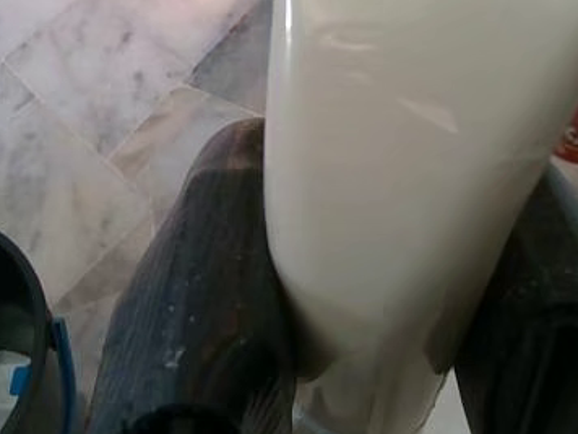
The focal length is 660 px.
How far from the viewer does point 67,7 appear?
1188 millimetres

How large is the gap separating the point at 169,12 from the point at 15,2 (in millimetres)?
298

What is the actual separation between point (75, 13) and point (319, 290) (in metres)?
1.243

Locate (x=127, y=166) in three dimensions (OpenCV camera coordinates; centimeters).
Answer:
(-24.1, -7.6, 97.4)

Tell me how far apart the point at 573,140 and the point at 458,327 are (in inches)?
38.50

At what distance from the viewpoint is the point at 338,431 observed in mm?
77

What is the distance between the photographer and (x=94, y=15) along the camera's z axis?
1.172 m

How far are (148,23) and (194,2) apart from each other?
3.85 inches

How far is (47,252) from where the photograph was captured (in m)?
0.894

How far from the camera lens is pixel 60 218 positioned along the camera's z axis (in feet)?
3.029

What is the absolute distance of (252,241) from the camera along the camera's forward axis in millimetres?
60

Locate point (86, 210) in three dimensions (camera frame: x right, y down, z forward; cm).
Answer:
(-28.8, -1.0, 93.0)

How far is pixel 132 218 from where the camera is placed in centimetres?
92.4

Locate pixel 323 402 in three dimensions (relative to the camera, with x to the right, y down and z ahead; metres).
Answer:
(0.004, 0.020, 0.073)

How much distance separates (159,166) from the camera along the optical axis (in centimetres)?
97.4

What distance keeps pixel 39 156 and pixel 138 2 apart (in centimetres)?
38.5

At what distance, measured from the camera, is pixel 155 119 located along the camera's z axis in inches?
40.45
